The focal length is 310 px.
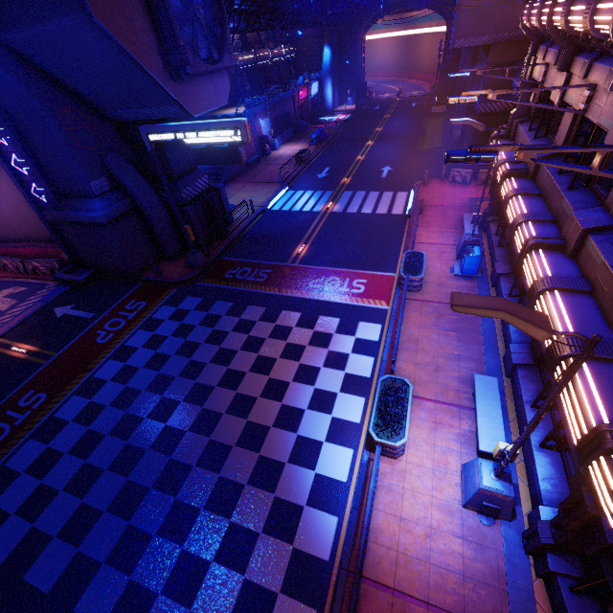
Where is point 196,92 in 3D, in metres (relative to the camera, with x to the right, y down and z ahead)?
(-5.12, -9.99, 14.30)

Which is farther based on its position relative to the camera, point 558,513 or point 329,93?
point 329,93

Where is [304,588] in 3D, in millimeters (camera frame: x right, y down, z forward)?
(-55, 6489, 7051)

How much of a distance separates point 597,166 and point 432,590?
28.1 feet

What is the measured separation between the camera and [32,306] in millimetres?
17047

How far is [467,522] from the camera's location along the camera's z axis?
7.46 meters

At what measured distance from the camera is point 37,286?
18797 millimetres

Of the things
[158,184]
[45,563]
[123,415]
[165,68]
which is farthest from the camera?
[158,184]

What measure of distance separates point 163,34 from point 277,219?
1156 cm

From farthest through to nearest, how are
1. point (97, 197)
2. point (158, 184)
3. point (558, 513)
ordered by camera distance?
point (158, 184) → point (97, 197) → point (558, 513)

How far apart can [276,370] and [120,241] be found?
11.8 metres

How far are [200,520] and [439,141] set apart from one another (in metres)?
36.8

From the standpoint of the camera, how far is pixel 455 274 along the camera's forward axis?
572 inches

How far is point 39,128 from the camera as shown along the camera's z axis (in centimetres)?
1380

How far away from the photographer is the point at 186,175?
722 inches

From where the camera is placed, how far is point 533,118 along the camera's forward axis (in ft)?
40.1

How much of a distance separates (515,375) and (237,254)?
50.2ft

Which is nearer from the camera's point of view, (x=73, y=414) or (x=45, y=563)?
(x=45, y=563)

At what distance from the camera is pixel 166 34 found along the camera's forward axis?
38.8ft

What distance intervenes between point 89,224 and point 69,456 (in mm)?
11822

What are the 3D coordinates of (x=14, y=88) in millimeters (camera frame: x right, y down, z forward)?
(-11768, -8792, 12367)

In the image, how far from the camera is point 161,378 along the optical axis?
12211mm

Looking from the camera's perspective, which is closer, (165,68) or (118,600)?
(118,600)
